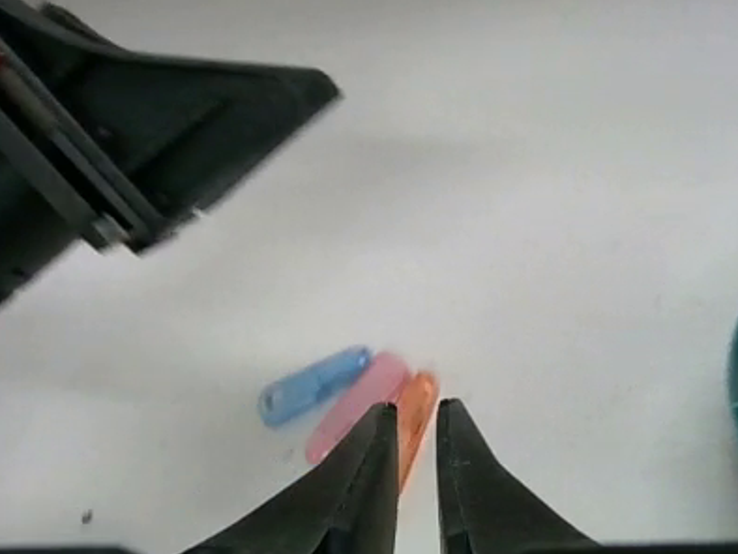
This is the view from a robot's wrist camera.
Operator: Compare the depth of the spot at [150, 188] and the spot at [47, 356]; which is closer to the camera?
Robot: the spot at [150, 188]
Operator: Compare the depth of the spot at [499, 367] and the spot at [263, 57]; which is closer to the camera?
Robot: the spot at [499, 367]
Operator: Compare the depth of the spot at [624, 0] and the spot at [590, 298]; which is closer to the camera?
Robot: the spot at [590, 298]
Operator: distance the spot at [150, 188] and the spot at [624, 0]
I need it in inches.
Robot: 15.4 inches
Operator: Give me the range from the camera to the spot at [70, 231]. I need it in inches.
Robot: 11.7 inches
